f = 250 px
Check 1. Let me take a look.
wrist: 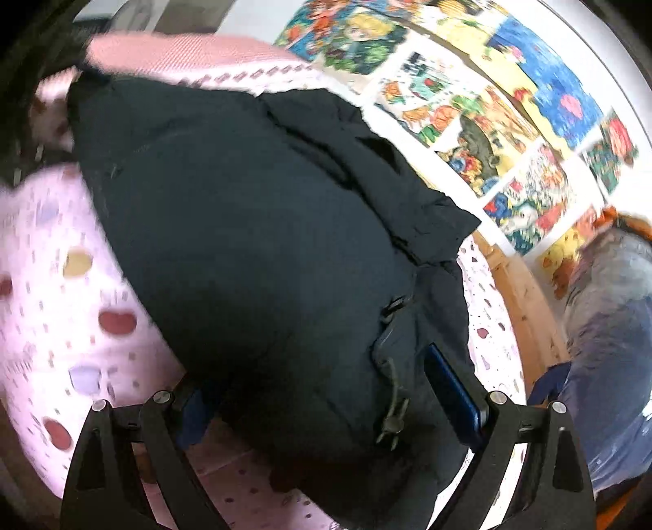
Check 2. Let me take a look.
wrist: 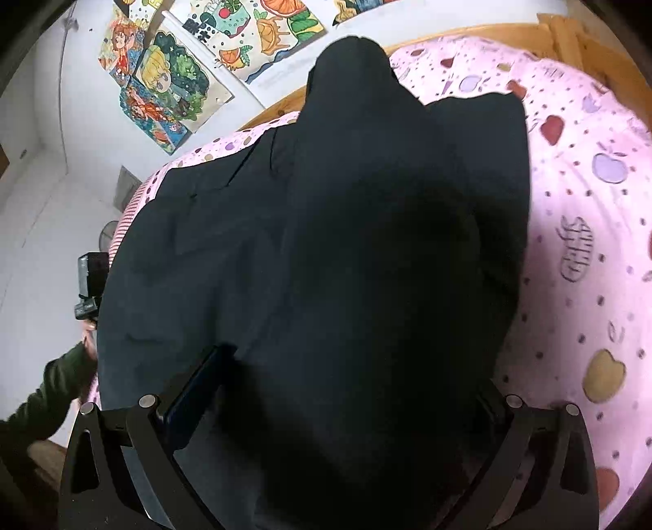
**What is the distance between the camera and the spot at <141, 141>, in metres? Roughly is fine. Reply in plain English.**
About 0.75 m.

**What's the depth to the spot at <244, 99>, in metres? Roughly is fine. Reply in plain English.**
The spot at <244, 99> sits about 0.52 m away.

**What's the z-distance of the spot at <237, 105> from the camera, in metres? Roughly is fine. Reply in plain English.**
Close to 0.54 m.

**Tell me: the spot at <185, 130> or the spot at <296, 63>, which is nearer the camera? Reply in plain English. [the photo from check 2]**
The spot at <296, 63>, I think.

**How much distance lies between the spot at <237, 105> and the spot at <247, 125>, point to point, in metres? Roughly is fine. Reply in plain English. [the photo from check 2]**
It comes to 0.10 m.

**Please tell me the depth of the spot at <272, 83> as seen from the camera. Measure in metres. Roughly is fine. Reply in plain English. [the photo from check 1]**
About 0.44 m from the camera.

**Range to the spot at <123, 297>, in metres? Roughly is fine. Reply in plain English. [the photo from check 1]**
It's about 0.11 m away.

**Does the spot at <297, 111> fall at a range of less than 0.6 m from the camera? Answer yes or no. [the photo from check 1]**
yes

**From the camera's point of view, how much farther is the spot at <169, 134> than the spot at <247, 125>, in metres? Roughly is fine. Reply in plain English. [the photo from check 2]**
By about 0.15 m.

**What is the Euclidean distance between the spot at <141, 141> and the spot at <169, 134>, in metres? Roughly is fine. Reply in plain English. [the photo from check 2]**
0.24 m

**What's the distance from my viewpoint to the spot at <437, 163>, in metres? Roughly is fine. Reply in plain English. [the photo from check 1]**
Approximately 0.76 m.

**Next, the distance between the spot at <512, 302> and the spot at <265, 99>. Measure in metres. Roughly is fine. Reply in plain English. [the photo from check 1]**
Best guess: 0.76 m.

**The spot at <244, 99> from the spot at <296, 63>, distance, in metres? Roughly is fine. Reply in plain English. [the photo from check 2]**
I'd say 0.19 m.

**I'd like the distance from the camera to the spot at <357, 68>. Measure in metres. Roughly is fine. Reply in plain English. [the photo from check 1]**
Around 0.69 m.

